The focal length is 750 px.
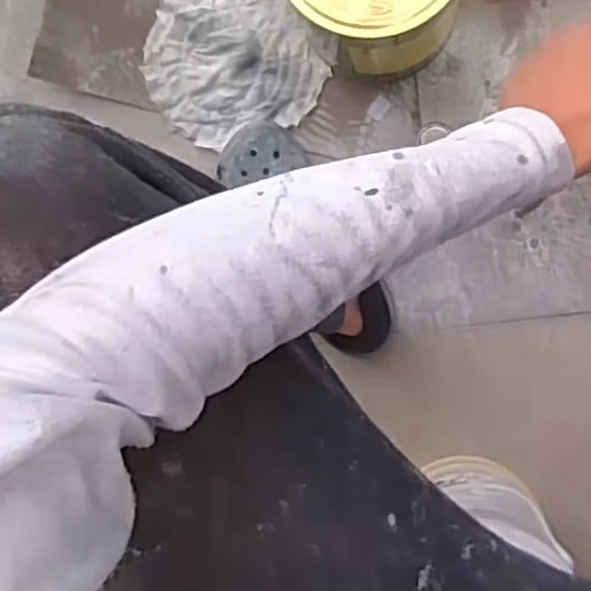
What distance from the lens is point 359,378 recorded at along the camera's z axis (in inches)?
30.78

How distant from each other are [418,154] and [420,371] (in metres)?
0.484

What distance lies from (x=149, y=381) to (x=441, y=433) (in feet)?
1.815

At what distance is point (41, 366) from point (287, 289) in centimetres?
9.3

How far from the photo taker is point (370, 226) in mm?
317

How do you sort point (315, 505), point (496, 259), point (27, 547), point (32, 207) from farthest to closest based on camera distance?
1. point (496, 259)
2. point (315, 505)
3. point (32, 207)
4. point (27, 547)

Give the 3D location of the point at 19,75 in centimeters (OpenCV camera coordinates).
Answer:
(-29.0, -23.7, 81.0)

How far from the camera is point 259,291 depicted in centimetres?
30.4

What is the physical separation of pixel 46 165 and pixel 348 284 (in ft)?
0.461

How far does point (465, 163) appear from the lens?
0.325 meters

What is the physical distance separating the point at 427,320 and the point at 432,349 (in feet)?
0.100

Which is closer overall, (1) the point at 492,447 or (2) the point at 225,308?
(2) the point at 225,308

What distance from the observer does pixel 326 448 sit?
0.401m

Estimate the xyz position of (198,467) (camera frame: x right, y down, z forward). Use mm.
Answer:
(-43, 78, 379)

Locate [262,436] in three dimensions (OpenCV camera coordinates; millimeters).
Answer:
(-14, 67, 390)

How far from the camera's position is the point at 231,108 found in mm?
771

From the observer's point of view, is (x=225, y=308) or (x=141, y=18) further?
(x=141, y=18)

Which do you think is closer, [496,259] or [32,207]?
[32,207]

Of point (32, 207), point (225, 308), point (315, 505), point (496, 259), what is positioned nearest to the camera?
point (225, 308)

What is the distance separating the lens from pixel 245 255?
0.991ft

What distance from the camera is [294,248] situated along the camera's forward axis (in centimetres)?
30.8

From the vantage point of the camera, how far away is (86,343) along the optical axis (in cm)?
28.2

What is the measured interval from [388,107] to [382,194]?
1.531ft
